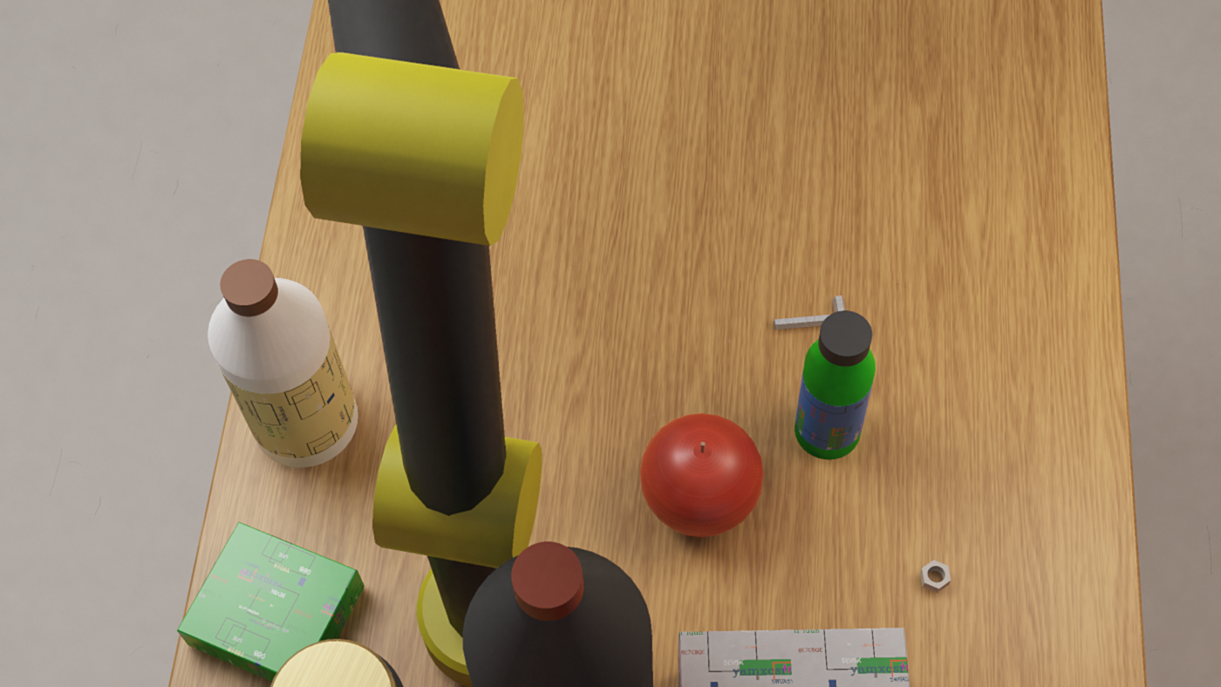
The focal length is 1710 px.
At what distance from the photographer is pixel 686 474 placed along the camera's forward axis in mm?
1009

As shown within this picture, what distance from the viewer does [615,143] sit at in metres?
1.204

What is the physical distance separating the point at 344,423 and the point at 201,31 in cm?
114.6

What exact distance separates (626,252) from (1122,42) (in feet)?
3.624

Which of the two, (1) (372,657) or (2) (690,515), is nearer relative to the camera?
(1) (372,657)

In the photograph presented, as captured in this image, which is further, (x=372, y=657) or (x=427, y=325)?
(x=372, y=657)

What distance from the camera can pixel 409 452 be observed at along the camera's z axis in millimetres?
805

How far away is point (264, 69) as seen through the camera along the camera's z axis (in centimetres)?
205.7

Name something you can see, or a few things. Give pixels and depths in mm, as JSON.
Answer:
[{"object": "bottle", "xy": [835, 386], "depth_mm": 1000}, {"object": "nut", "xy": [938, 568], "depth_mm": 1042}]

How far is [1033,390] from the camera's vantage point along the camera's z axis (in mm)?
1103

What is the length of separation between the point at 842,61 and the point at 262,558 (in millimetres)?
542

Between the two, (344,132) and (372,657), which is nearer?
(344,132)

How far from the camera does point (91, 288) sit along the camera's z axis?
1917 millimetres

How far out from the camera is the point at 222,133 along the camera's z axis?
2.013 metres

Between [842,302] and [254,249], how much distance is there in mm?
982

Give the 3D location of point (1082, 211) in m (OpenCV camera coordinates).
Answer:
(0.322, -0.090, 1.166)

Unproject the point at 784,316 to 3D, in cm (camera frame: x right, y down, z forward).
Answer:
(11.5, -1.8, 113.4)

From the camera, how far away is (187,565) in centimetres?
175.6
